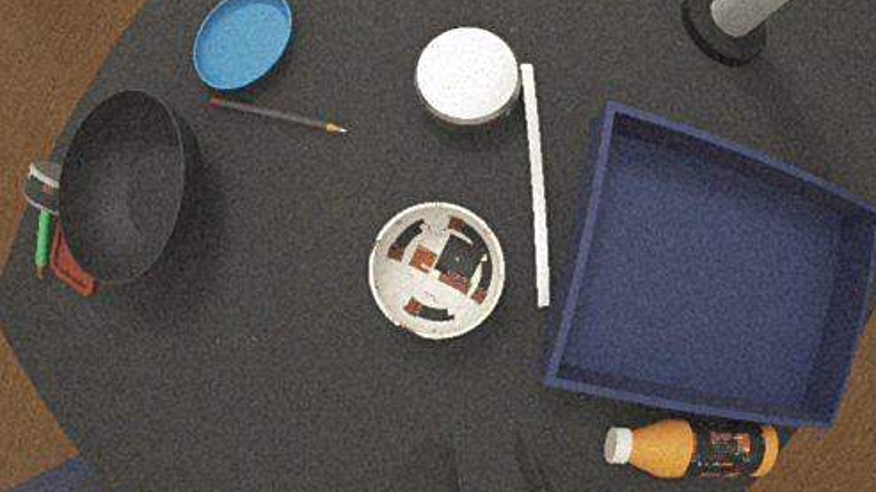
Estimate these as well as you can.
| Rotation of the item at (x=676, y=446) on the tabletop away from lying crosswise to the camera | 8 degrees |
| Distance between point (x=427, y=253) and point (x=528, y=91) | 15.7 centimetres |
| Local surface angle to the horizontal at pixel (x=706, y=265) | 0 degrees |
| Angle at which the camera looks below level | 84 degrees |
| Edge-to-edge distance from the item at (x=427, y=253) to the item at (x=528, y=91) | 3.6 centimetres |
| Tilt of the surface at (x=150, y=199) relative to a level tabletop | 0 degrees |
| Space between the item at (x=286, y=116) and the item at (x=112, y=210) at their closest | 3.5 centimetres |
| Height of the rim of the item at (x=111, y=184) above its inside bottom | 6.8 centimetres |
